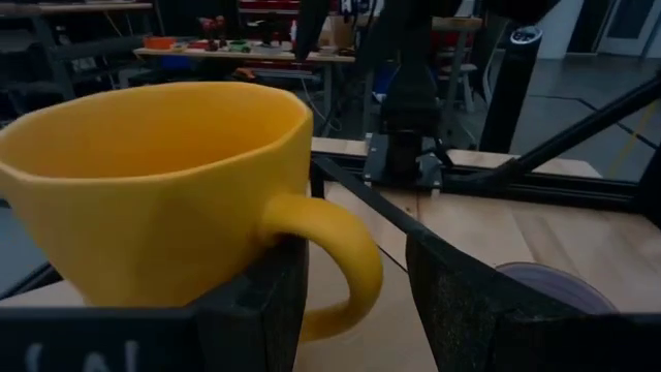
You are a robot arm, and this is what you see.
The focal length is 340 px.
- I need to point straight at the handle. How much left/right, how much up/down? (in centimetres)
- Left 1.6 cm / up 2.0 cm
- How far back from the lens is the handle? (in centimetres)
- 8.4 cm
